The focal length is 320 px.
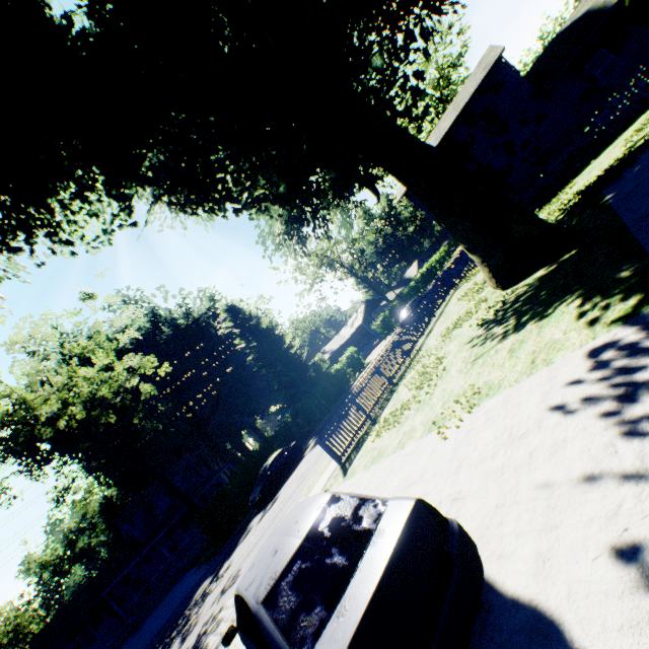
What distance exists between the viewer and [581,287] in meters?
6.43

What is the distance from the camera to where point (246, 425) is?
211 feet

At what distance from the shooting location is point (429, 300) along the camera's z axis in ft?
71.5

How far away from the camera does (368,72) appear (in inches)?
640

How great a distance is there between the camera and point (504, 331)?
8.21 metres

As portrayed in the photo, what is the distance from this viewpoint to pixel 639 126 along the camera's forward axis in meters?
13.2

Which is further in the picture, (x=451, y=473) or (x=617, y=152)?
(x=617, y=152)

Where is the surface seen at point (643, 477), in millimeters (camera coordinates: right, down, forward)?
(2684, 1284, 2730)

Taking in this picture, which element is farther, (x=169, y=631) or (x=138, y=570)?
(x=138, y=570)

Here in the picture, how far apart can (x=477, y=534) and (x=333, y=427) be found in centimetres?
887

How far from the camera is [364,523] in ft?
10.7

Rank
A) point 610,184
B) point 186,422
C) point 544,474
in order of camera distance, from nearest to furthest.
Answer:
point 544,474 → point 610,184 → point 186,422

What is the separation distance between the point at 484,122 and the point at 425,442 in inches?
991

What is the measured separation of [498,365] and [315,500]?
4.96 m

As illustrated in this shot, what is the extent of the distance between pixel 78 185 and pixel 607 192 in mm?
16576

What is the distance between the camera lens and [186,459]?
43.8 metres

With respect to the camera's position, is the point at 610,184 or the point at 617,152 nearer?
the point at 610,184

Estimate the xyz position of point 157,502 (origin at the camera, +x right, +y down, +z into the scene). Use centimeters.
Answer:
(-1953, 2084, 3800)

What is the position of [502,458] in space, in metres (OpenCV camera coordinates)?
(2.44, 1.85, 4.46)

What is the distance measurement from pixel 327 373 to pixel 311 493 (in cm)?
2304

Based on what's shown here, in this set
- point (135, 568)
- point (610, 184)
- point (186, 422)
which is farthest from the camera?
point (186, 422)

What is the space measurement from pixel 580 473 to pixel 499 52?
26.4 m

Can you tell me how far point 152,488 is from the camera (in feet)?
134
